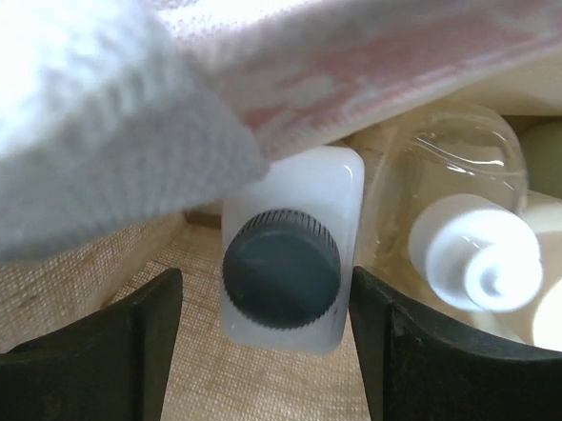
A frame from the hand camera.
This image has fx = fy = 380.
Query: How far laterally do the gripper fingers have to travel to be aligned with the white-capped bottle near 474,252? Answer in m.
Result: 0.054 m to the right
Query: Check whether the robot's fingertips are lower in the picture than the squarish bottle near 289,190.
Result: Yes
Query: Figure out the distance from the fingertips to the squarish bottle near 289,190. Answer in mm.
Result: About 45 mm
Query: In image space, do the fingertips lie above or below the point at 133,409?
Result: Above
